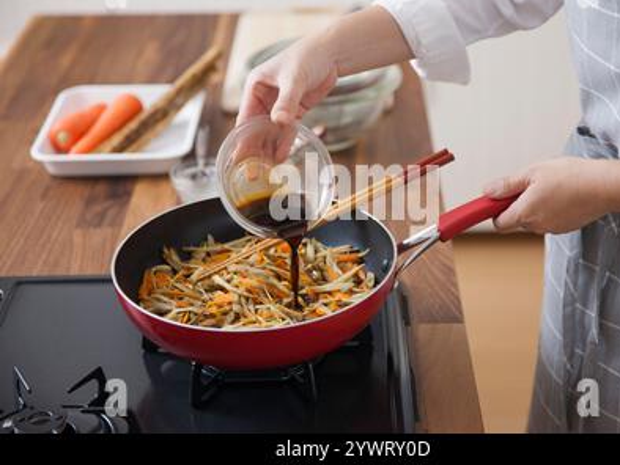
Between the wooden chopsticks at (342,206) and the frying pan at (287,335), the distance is 21 cm.
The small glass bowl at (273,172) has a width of 11 cm.
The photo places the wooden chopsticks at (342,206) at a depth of 137 cm.
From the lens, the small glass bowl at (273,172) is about 141 cm away.
